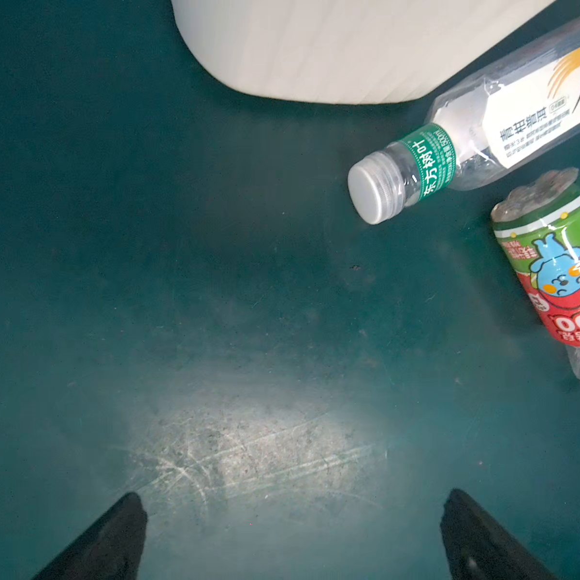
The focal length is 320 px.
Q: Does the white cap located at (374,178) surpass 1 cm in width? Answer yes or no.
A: yes
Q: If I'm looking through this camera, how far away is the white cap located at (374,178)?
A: approximately 20.2 cm
